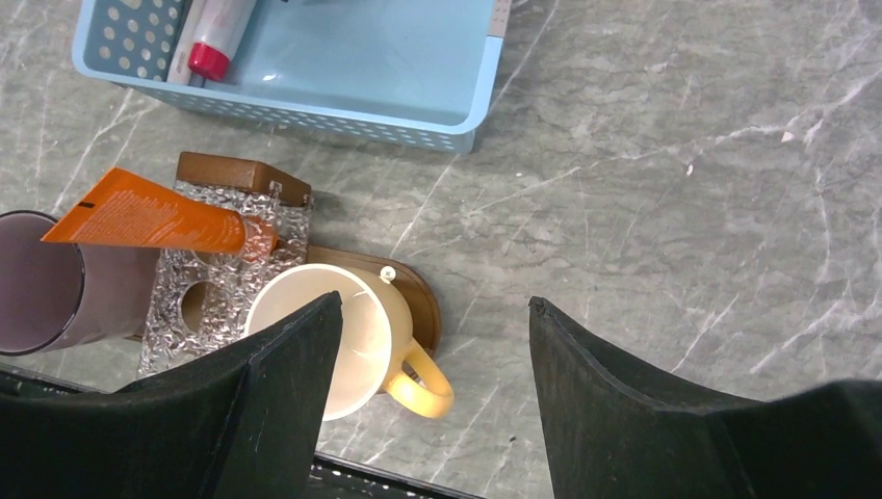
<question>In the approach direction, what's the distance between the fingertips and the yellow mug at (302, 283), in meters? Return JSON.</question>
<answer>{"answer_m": 0.064}</answer>
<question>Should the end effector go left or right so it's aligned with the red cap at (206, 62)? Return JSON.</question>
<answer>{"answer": "left"}</answer>
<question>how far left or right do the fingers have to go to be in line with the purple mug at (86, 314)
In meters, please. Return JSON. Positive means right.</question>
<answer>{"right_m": -0.217}</answer>
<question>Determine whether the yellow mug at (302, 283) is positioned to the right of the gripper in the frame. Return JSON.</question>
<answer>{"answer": false}</answer>
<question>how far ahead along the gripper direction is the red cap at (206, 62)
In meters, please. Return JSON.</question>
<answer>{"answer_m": 0.263}</answer>
